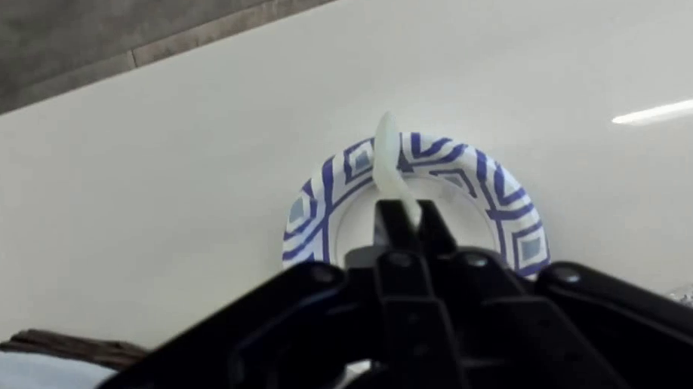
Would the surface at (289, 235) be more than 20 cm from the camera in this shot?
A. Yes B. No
A.

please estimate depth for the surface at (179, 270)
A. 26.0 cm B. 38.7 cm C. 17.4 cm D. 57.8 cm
B.

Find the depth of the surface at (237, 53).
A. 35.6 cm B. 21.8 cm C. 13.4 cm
A.

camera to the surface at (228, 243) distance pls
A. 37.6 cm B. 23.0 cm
A.

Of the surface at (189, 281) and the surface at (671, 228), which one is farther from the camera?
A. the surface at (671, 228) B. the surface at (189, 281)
B.

